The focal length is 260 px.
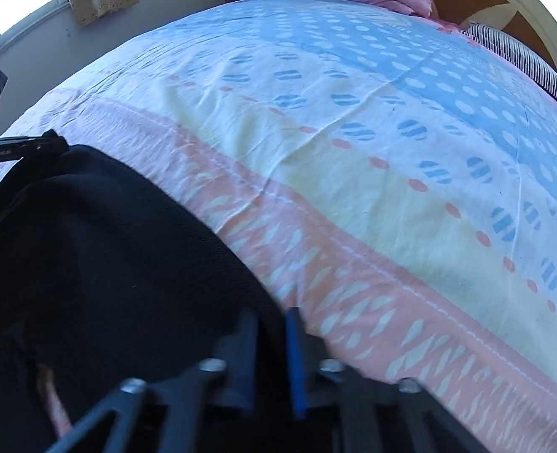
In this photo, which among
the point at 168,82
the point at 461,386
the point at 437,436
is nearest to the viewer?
the point at 437,436

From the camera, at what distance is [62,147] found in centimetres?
19.8

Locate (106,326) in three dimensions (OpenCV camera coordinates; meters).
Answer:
(-0.093, 0.053, 0.110)

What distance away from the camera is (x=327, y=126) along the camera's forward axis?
0.667 ft

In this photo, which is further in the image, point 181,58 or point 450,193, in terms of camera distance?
point 181,58

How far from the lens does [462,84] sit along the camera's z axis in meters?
0.287

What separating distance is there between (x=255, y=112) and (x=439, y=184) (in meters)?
0.163

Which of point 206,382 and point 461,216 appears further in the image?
point 461,216

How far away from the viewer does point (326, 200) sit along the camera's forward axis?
161mm

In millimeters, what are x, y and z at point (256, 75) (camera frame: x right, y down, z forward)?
(-23, -170, 254)

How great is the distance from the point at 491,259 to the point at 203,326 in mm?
187

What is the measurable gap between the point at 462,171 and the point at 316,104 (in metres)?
0.144

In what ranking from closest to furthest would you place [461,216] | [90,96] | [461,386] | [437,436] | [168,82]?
[437,436] < [461,386] < [461,216] < [168,82] < [90,96]

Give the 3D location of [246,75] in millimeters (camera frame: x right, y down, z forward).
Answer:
(-34, -170, 254)

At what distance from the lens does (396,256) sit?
0.138 meters

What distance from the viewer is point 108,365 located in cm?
9.9

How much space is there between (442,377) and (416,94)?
0.945 feet

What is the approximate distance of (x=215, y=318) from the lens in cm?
11.4

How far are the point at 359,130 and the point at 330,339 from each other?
0.544ft

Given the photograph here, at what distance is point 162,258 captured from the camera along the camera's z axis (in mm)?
130

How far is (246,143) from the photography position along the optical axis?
0.193m

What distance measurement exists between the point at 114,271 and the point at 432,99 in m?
0.352

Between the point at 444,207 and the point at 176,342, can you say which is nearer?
the point at 176,342
